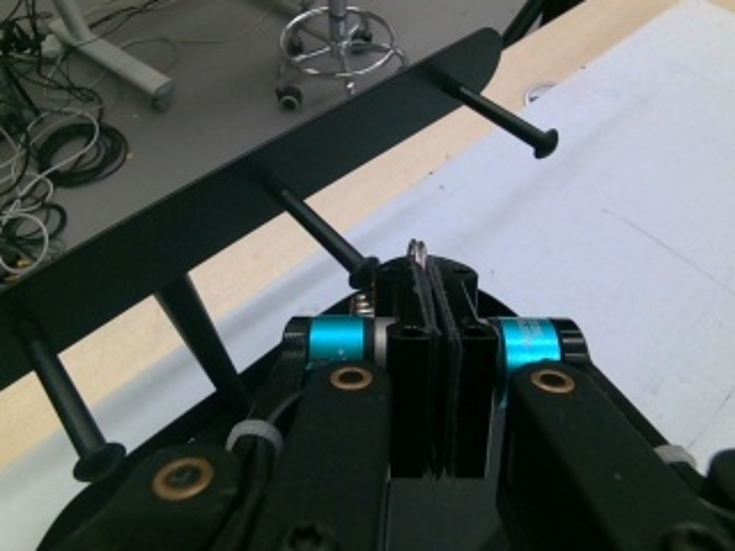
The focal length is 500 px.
range to the flat black bar seen at x=173, y=242 = 12.3 cm
nearer the camera, pixel x=609, y=81 or pixel x=478, y=210 = Pixel x=478, y=210
sensor-to-pixel x=5, y=187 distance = 122.8 cm
closer: pixel x=605, y=173 or pixel x=359, y=76 = Pixel x=605, y=173
